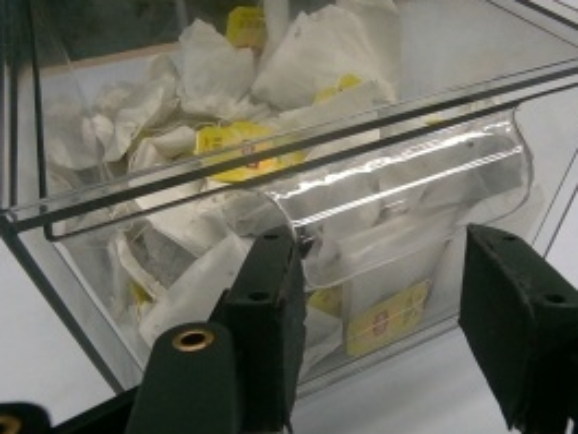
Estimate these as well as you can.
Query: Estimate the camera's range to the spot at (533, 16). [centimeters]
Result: Seen from the camera, the spot at (533, 16) lies at a depth of 14.4 cm.
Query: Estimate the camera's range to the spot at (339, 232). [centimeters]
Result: Seen from the camera, the spot at (339, 232) lies at a depth of 10.4 cm.
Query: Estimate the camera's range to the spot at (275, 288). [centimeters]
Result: Seen from the camera, the spot at (275, 288) lies at a depth of 7.6 cm.
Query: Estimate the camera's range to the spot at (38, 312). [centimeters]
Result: Seen from the camera, the spot at (38, 312) lies at a depth of 21.2 cm.
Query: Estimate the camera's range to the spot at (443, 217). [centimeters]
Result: Seen from the camera, the spot at (443, 217) lies at a depth of 11.5 cm.
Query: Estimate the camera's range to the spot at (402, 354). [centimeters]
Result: Seen from the camera, the spot at (402, 354) lies at a depth of 18.2 cm.
